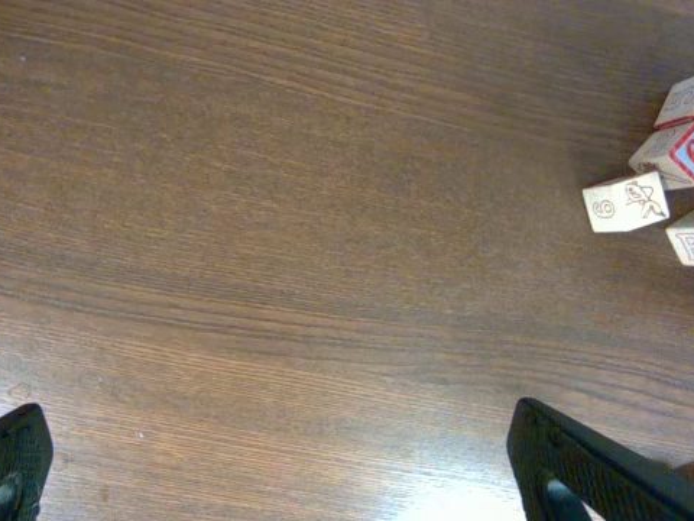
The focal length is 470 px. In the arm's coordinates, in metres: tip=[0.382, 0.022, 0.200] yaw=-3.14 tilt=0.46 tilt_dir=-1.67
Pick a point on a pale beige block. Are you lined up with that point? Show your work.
Pale beige block: pixel (681, 151)
Going straight down, the gripper lands at: (264, 313)
Gap right in the picture ≈ 0.257 m
Gap up in the picture ≈ 0.106 m
Picture right, in the arm's axes = (cos(yaw), sin(yaw)) = (cos(-3.14), sin(-3.14)) = (-1.000, -0.002)
Picture up, in the arm's axes = (-sin(yaw), cos(yaw)) = (0.002, -1.000)
Move = gap right × picture right + gap up × picture up = 0.257 × (-1.000, -0.002) + 0.106 × (0.002, -1.000) = (-0.257, -0.107) m
New position = tip + move = (0.382, 0.022) + (-0.257, -0.107) = (0.125, -0.085) m
Length of the move = √((-0.257)² + (-0.107)²) = 0.278 m
Lined up (within 0.02 m)? 0.278 ≥ 0.02, so no
